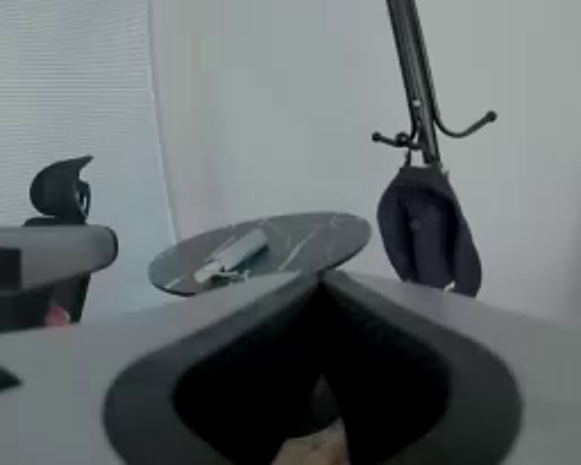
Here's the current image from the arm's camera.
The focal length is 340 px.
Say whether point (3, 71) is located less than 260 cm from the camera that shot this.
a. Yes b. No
a.
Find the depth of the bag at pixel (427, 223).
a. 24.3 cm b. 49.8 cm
b.
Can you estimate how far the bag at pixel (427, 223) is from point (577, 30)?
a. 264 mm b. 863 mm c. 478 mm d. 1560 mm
b.
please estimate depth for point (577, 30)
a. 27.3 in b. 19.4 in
a.
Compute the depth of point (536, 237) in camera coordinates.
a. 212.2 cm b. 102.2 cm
b.
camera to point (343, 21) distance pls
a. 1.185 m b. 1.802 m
a.
